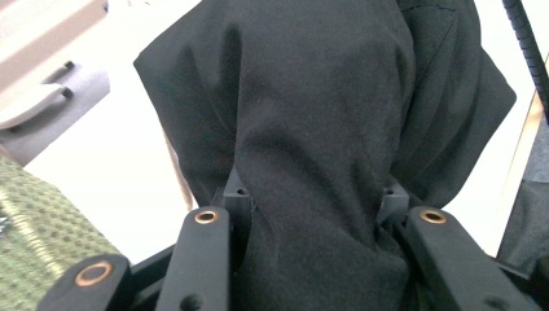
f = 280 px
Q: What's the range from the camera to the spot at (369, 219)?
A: 0.073m
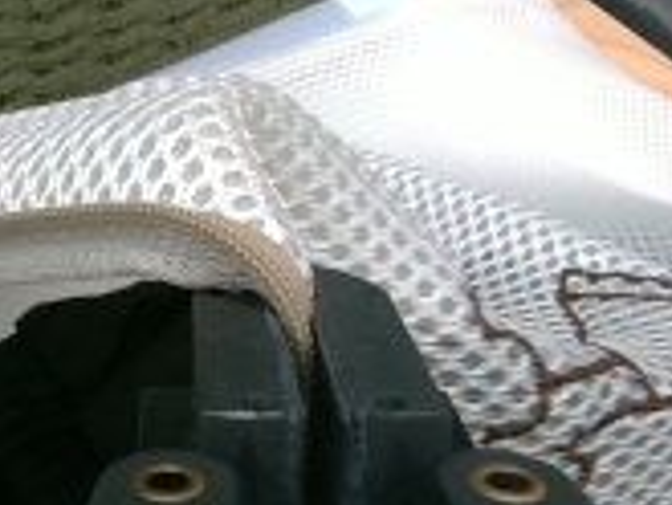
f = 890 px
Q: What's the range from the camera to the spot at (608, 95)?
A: 0.365m
